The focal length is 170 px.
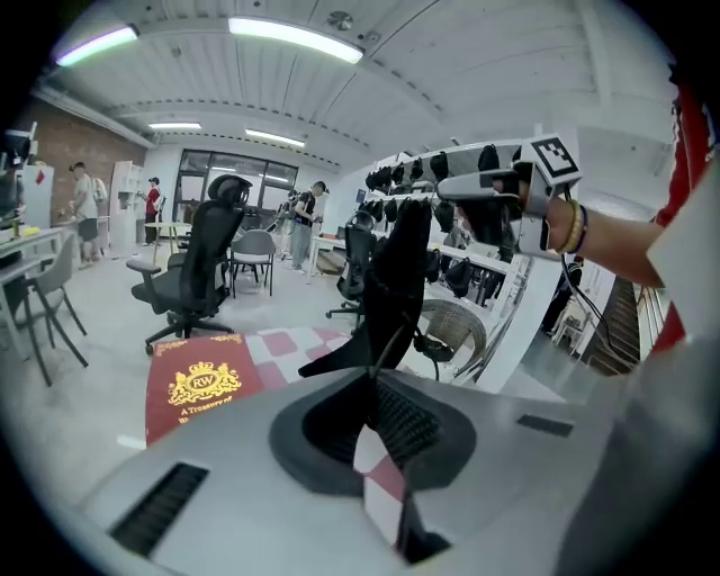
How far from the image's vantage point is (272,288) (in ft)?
7.125

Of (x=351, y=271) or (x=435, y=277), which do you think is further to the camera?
(x=351, y=271)

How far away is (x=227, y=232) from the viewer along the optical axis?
85.0cm

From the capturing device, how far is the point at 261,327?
4.471ft

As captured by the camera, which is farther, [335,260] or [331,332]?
[335,260]

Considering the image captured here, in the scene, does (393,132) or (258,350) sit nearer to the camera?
(258,350)

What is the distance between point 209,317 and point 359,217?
5.489 feet

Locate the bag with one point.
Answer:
(397, 281)

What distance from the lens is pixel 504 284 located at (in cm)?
83.2

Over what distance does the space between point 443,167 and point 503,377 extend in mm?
1848

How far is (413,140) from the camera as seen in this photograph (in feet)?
7.938

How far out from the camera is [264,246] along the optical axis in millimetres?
1674

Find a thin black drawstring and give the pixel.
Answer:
(385, 348)

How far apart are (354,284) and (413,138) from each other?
9.414 feet

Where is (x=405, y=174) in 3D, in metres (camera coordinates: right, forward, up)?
(0.475, 1.715, 1.271)

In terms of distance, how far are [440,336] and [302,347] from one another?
1002 mm

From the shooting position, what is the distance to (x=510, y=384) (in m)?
1.085

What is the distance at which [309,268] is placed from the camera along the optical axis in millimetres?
2579

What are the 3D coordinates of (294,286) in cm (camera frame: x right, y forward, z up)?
(-105.4, 245.6, -0.9)
